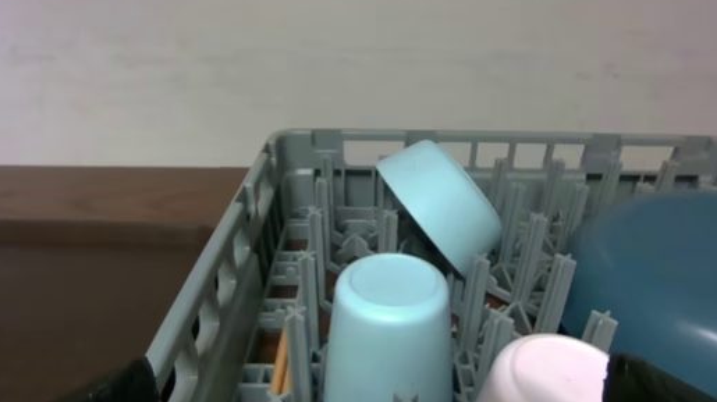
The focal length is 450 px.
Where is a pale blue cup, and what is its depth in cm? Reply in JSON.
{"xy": [390, 351], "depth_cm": 20.8}
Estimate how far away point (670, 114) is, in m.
0.577
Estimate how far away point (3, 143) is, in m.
0.593
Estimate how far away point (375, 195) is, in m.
0.468
